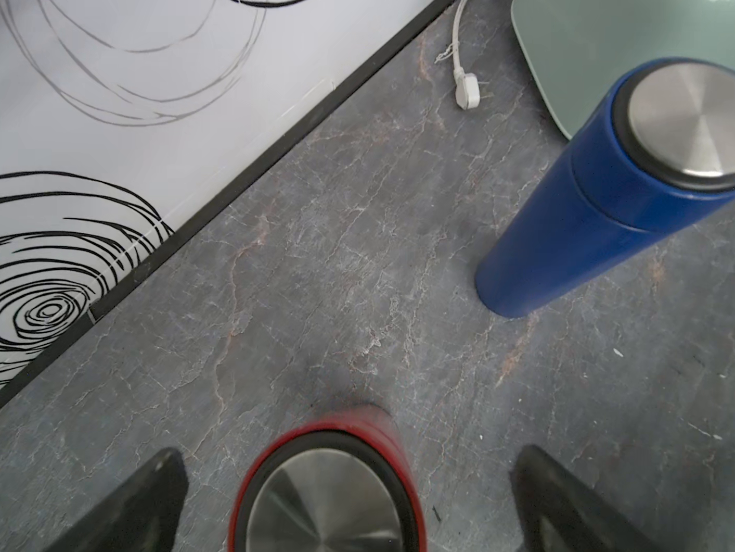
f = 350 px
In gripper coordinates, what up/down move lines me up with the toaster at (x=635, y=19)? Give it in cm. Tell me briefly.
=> It's 12.4 centimetres up.
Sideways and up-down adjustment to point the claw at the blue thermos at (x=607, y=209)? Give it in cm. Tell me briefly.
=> It needs 11.6 centimetres right and 3.8 centimetres up.
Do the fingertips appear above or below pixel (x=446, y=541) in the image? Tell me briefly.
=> The fingertips appear above pixel (x=446, y=541) in the image.
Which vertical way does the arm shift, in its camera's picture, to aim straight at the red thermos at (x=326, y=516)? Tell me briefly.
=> Move the hand down.
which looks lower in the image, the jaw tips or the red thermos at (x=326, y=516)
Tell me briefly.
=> In the image, the red thermos at (x=326, y=516) appears lower than the jaw tips.
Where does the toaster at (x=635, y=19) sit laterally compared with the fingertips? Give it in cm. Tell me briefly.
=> My estimate is 21.9 centimetres right.
